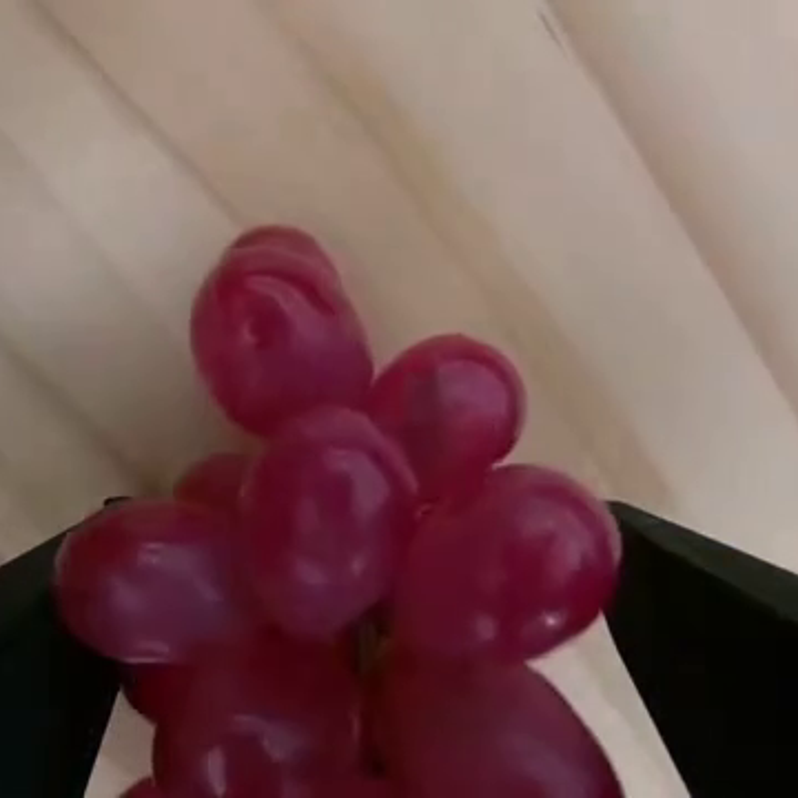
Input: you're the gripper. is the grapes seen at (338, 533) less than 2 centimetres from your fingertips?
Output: no
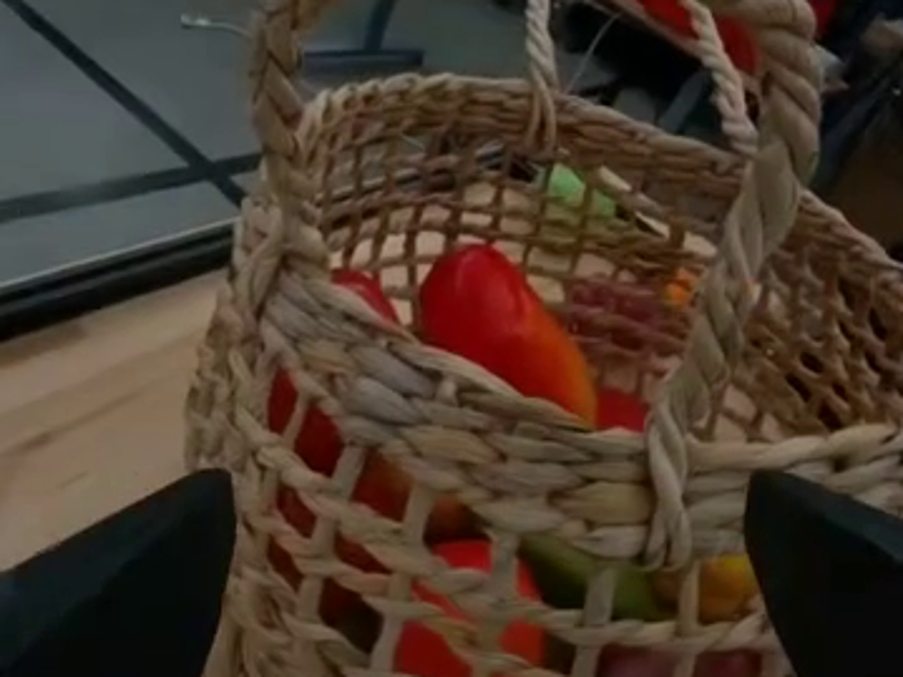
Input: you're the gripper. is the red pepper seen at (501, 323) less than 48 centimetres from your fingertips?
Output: yes
